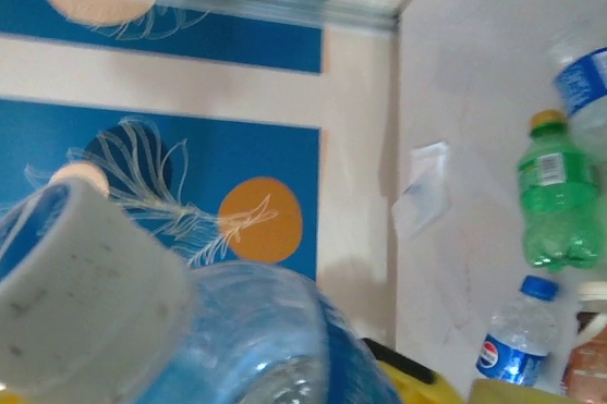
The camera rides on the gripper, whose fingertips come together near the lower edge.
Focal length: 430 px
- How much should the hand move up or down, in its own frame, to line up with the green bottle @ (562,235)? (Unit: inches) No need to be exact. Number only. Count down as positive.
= 3
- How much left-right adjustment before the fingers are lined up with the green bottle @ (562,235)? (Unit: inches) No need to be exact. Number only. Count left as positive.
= -10
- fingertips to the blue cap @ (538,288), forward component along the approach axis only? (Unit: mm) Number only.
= 291
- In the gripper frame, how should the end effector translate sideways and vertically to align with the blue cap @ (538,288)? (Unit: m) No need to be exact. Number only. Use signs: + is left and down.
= (-0.26, 0.15)
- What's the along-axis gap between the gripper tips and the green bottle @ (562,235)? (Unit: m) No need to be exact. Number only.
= 0.27
